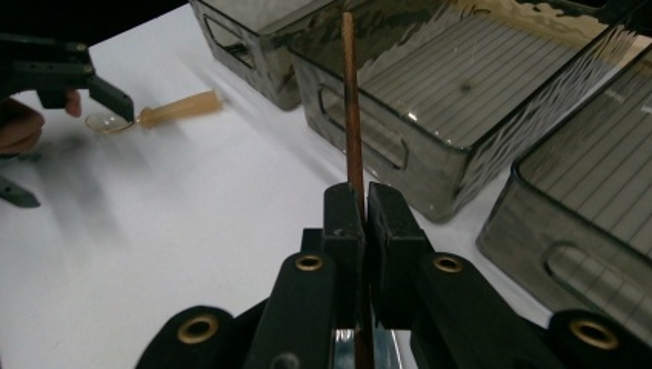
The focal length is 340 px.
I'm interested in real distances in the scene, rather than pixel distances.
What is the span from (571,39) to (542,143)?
23.8cm

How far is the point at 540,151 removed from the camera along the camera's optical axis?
0.165 metres

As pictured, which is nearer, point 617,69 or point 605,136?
point 605,136

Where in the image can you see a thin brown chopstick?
[351,116]

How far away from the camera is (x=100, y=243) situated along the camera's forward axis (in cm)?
25.6

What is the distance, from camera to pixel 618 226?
20.6 centimetres

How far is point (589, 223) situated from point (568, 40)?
0.894 feet

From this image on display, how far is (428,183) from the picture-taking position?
0.658 ft

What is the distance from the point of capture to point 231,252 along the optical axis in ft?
0.771

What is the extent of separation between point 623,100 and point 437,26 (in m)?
0.175

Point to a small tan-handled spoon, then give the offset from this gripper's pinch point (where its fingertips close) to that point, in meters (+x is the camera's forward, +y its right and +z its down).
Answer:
[157,113], offset (0.212, -0.173, -0.076)

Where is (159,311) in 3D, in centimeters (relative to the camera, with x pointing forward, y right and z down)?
(21.7, -10.9, 8.3)

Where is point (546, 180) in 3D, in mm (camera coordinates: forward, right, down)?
(231, 154, -3)

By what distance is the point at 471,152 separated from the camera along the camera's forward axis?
164mm

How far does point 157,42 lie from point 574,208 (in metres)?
0.482

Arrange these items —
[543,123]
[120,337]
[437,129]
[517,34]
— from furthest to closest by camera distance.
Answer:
[517,34], [437,129], [543,123], [120,337]

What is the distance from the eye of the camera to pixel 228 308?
0.212 metres

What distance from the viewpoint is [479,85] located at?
0.985 ft

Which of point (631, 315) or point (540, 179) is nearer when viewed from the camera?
point (631, 315)
